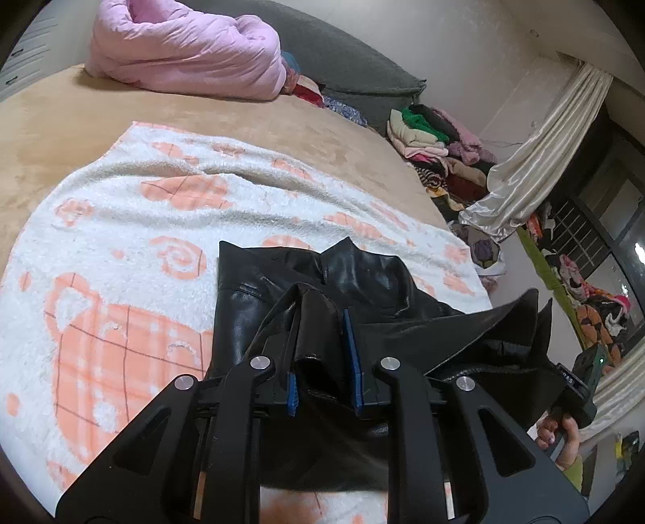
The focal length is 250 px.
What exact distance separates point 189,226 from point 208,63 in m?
0.646

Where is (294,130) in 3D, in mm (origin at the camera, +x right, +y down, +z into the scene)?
(-92, -440, 777)

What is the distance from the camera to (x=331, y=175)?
62.8 cm

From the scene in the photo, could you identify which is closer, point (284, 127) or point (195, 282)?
point (195, 282)

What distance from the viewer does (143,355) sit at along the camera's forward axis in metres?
0.164

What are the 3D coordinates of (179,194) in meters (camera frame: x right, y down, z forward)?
(-0.202, -0.089, 0.301)

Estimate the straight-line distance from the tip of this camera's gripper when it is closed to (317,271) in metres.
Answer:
0.204

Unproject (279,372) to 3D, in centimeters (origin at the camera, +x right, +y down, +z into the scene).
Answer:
(-1.4, 3.8, 7.4)

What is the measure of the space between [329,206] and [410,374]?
0.450 m

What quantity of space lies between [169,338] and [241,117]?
677 millimetres

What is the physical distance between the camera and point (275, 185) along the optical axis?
1.440 feet

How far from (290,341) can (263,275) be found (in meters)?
0.162

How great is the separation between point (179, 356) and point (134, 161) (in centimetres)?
29.5

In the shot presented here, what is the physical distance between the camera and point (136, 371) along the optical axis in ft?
0.496

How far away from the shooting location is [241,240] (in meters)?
0.315

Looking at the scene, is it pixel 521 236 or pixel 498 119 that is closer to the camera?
pixel 521 236

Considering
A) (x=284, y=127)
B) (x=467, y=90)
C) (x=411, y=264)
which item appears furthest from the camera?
(x=467, y=90)

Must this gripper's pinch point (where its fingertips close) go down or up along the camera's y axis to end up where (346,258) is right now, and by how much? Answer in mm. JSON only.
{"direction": "up", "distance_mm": 32}

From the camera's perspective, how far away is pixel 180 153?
0.350m

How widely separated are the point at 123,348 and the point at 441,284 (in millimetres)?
603

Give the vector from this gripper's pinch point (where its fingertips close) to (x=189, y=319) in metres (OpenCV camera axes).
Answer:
(-0.129, 0.027, 0.082)

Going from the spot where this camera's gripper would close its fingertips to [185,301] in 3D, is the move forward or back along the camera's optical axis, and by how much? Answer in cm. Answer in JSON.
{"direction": "forward", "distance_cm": 9.0}

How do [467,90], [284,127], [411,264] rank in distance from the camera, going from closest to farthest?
[411,264], [284,127], [467,90]

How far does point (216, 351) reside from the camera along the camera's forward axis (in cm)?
18.3

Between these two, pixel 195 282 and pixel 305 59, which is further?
pixel 305 59

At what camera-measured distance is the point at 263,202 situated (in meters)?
0.395

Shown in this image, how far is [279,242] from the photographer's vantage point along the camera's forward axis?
349 millimetres
